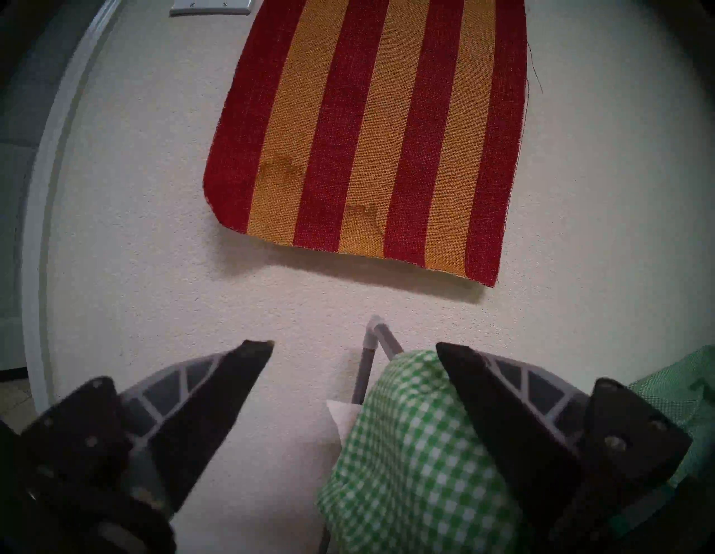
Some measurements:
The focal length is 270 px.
How far back from the lens is the spot at (247, 496)? (in millimetres) Reply in plain English. -> It's about 318 mm away.
Tell me the distance from the viewpoint to the spot at (553, 155). (in millimetres) Reply in plain English. -> Roughly 331 mm from the viewpoint.
camera to the spot at (404, 75) distance pls
(in millimetres) Reply in plain English. -> 294 mm, roughly.
How far off is the spot at (467, 124) from whoever took this picture? (in millimetres) Reply in plain English. -> That's 308 mm.
Say the depth of the spot at (555, 115). (in millimetres) Reply in plain English. -> About 327 mm.
What's the distance from my viewpoint to the spot at (189, 30)? (in millimetres) Reply in plain English. -> Roughly 262 mm from the viewpoint.
What is the distance between the camera and the spot at (491, 68)? (in millimetres) Reply in plain English. -> Roughly 303 mm from the viewpoint.
What's the as-the-crow-flies distance from the spot at (491, 68) to the spot at (404, 75)? (in millimetres) Reply in plain English. -> 122 mm
